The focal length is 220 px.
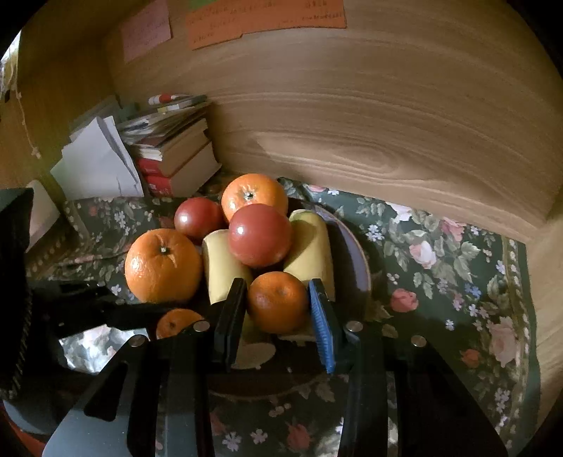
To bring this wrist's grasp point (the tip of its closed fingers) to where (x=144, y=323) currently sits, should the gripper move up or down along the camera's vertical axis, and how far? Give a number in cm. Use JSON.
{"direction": "down", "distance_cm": 2.7}

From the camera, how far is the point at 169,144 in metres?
0.234

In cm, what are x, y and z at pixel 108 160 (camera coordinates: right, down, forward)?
(-24.4, -10.7, 23.7)

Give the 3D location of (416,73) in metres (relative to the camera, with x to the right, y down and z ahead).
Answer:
(0.132, -0.151, 0.130)

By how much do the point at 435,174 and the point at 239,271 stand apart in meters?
0.230

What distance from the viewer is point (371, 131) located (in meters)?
0.199

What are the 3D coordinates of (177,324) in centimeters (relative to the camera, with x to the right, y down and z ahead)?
(-6.4, 5.9, 12.3)

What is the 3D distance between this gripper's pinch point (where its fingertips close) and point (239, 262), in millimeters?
44

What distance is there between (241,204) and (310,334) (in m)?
0.118

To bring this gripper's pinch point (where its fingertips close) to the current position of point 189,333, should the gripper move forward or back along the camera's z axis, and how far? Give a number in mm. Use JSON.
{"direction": "back", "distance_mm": 58}

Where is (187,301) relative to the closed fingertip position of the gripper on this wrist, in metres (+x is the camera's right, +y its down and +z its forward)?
(-0.069, 0.016, 0.024)

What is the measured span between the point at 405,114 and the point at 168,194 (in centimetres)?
30.4

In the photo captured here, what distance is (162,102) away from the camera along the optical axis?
25.9cm

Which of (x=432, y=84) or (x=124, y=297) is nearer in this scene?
(x=432, y=84)

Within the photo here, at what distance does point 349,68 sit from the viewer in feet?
0.527

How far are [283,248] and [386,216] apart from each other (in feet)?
0.467

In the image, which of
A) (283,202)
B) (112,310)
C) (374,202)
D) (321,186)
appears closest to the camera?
(112,310)

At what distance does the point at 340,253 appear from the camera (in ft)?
0.589

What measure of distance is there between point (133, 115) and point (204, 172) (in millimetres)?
197

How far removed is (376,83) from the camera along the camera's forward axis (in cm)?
15.9

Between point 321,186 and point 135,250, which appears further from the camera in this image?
point 321,186

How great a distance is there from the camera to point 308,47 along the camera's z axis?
0.524 feet

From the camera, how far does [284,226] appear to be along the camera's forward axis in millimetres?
148

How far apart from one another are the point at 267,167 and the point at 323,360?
0.271 metres

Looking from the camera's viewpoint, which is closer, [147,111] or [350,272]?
[350,272]

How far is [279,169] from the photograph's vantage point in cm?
29.5

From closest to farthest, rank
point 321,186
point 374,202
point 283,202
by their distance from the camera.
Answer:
point 283,202, point 374,202, point 321,186
